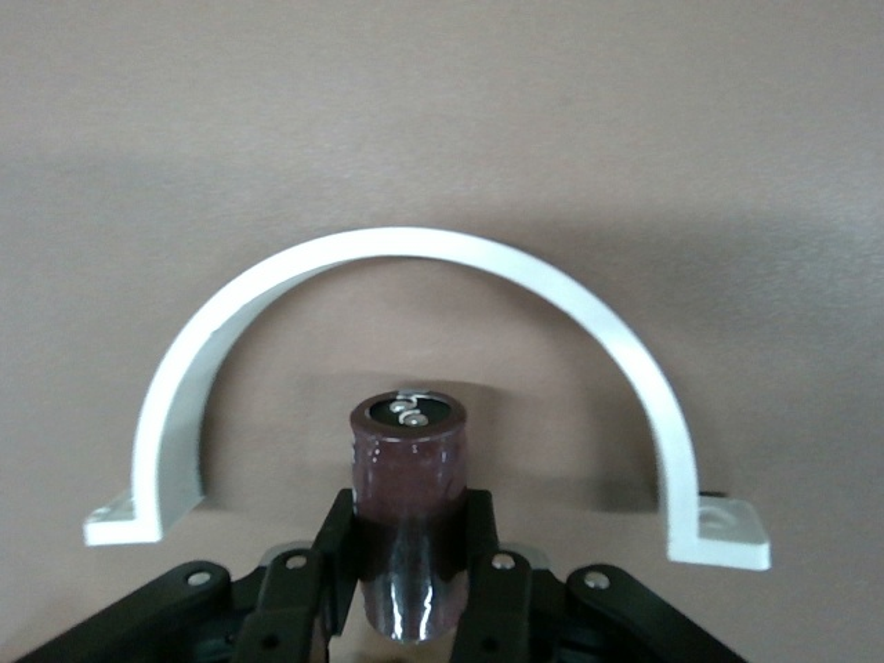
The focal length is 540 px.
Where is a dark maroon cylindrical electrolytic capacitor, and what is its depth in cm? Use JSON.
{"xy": [406, 518], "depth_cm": 12.9}
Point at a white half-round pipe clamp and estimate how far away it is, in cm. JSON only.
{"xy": [413, 242], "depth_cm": 13.7}
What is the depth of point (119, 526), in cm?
16.1
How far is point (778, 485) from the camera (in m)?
0.16
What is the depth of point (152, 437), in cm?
15.6
